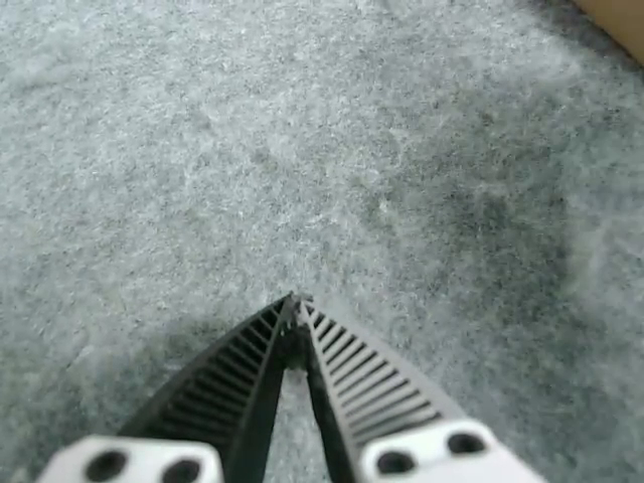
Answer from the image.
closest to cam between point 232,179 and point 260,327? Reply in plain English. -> In the depth comparison of point 232,179 and point 260,327, the closer one is point 260,327.
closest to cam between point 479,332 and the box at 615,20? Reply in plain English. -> In the depth comparison of point 479,332 and the box at 615,20, the closer one is point 479,332.
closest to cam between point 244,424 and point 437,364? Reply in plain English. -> In the depth comparison of point 244,424 and point 437,364, the closer one is point 244,424.
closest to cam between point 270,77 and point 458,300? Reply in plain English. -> In the depth comparison of point 270,77 and point 458,300, the closer one is point 458,300.
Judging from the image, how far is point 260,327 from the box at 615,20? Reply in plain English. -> Point 260,327 and the box at 615,20 sit about 22.3 cm from each other.
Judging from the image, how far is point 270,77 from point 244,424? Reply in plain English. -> As the crow flies, point 270,77 to point 244,424 is 19.1 cm.
